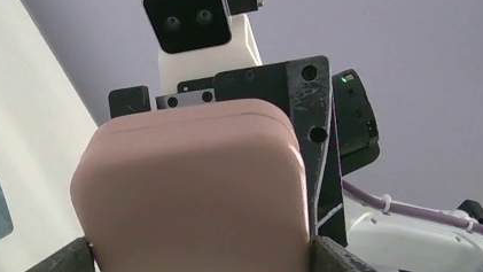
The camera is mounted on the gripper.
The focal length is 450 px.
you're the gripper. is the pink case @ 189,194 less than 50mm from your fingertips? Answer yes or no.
yes

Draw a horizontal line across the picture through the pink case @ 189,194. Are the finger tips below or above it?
below

